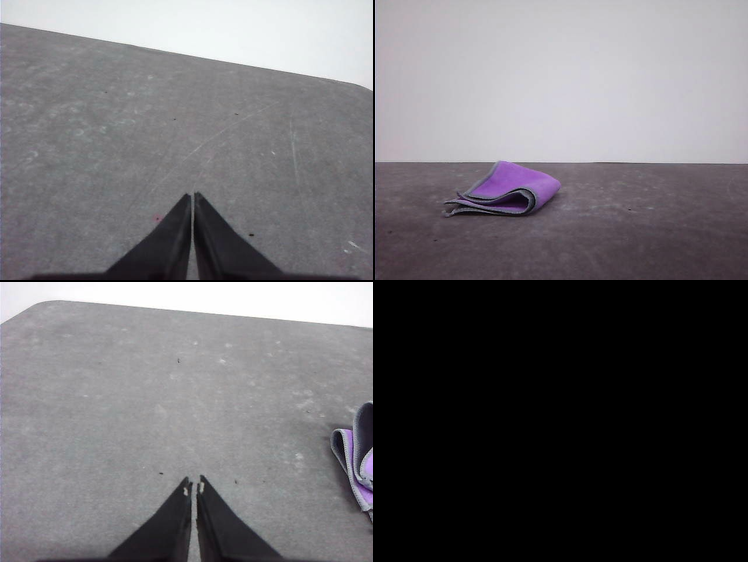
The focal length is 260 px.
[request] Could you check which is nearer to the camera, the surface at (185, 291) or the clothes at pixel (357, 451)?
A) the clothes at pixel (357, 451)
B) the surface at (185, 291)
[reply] A)
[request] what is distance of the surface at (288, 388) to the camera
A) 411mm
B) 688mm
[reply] A)
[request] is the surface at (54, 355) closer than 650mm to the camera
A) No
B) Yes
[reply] B)
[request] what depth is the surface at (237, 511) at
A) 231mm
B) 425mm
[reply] A)
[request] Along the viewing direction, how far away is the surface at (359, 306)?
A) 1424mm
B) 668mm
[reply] B)
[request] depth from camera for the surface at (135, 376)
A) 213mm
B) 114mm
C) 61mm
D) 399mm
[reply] D)
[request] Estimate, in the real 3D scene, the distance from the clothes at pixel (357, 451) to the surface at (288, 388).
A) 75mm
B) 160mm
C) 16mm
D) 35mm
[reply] B)
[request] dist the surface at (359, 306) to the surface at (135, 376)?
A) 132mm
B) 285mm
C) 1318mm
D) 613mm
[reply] D)
